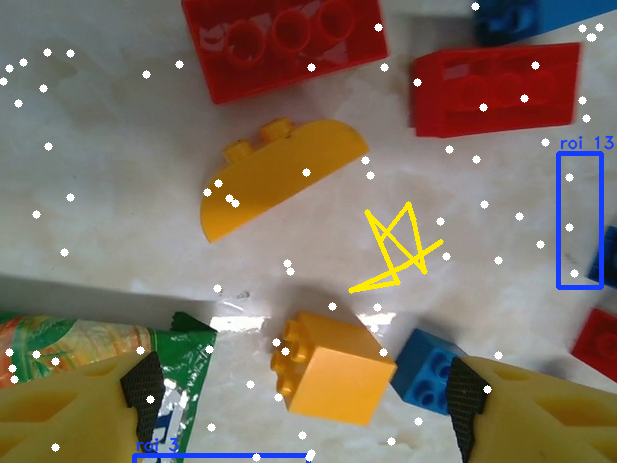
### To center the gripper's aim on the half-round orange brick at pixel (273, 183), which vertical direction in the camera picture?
Up

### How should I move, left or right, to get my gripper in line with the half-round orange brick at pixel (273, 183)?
Left

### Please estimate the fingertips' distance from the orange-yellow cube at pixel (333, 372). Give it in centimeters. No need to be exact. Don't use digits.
Six centimetres

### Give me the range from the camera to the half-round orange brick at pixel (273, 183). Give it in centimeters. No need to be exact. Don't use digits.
Thirteen centimetres

